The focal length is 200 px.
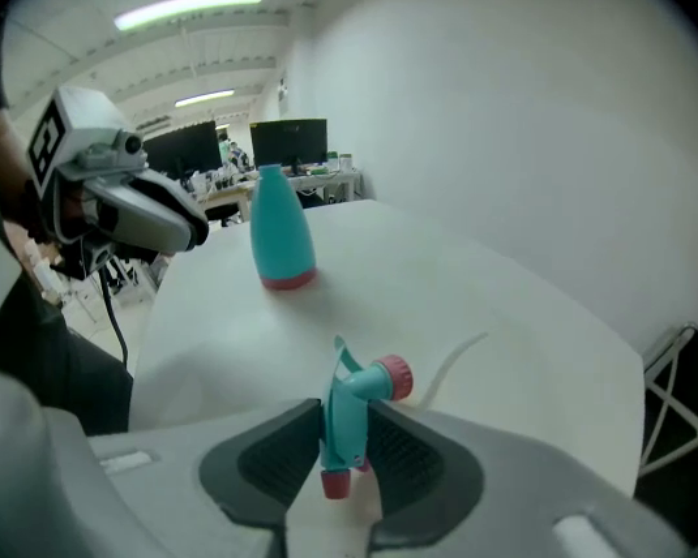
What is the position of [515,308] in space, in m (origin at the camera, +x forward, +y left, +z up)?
(0.226, -0.235, -0.035)

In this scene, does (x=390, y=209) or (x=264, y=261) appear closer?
(x=264, y=261)

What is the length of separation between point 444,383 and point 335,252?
265mm

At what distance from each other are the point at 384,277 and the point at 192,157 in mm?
1761

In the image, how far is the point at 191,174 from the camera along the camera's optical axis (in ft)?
3.92

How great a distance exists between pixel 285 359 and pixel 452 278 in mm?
257

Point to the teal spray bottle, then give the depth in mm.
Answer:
[281, 237], 222 mm

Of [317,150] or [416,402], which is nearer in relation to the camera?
[416,402]

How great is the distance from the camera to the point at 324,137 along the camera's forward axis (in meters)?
1.52

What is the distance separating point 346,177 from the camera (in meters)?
1.63

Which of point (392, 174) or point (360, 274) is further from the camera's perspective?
point (392, 174)

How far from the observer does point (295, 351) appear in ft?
0.58

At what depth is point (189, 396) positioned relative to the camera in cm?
13.0

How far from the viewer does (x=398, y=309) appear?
0.23 m

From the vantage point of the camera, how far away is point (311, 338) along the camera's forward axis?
190 mm

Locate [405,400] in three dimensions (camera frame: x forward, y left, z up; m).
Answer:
(0.136, -0.045, -0.096)

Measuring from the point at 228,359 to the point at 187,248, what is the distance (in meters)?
0.11

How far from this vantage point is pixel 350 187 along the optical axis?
5.528 feet
